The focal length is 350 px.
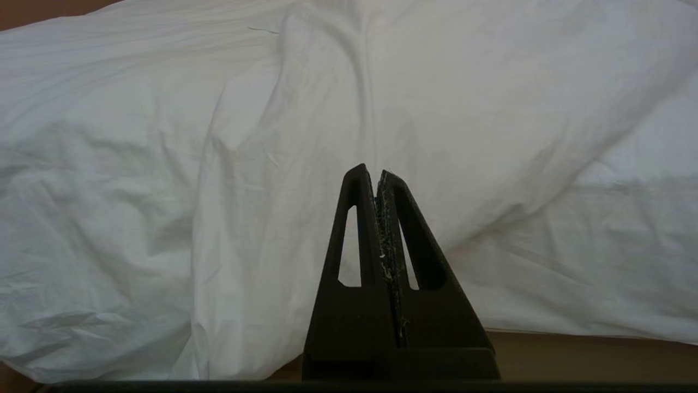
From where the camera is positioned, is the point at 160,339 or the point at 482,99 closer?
the point at 482,99

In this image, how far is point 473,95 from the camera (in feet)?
1.092

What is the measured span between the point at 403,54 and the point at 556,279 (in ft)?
0.989

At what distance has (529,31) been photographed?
1.198ft

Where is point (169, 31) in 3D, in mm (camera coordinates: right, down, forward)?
(-344, -318, 666)

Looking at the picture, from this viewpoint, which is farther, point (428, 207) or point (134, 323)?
point (134, 323)

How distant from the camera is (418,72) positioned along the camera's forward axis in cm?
34.6

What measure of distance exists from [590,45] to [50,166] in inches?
23.47

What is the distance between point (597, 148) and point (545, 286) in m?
0.167

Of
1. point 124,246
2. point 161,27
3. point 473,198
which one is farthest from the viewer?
point 161,27

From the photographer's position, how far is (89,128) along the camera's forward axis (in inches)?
15.37

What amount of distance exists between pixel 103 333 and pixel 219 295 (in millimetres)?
178

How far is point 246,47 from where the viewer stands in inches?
20.81

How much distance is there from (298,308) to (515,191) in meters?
0.230

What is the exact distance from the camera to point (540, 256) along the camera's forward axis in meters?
0.386

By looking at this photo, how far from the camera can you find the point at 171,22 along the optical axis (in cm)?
73.9

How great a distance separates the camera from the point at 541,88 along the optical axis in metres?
0.336

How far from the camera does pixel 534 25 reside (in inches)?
14.49

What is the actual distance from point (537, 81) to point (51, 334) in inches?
23.51

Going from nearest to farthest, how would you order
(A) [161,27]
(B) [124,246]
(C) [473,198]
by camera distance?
(C) [473,198] < (B) [124,246] < (A) [161,27]

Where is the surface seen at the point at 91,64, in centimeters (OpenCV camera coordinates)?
(-38.1, -19.7, 51.4)

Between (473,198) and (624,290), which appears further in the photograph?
(624,290)

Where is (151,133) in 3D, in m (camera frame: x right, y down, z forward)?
(-0.220, -0.072, 0.388)
